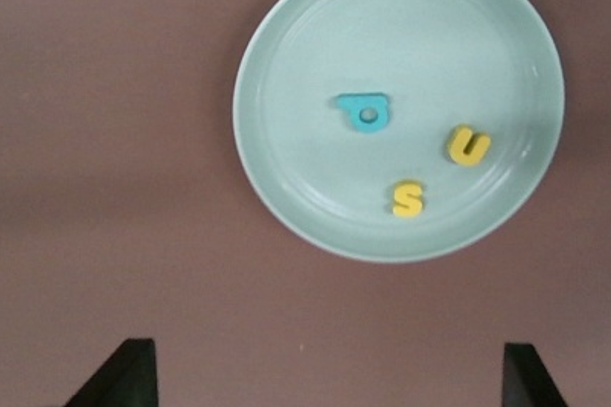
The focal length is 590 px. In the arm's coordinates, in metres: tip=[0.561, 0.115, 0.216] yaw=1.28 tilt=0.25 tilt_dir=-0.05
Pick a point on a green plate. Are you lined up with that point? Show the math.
Green plate: at (416, 28)
Going straight down, the gripper lands at: (330, 113)
Error right in the image ≈ 0.053 m
Error up in the image ≈ 0.052 m
Image right, in the arm's axes = (cos(yaw), sin(yaw)) = (cos(1.28), sin(1.28)) = (0.287, 0.958)
Image up, in the arm's axes = (-sin(yaw), cos(yaw)) = (-0.958, 0.287)
Move = error right × image right + error up × image up = 0.053 × (0.287, 0.958) + 0.052 × (-0.958, 0.287) = (-0.035, 0.066) m
Goal = tip + move = (0.561, 0.115) + (-0.035, 0.066) = (0.526, 0.181) m
Distance to move = √((-0.035)² + 0.066²) = 0.075 m
Lined up (within 0.02 m)? 0.075 ≥ 0.02, so no
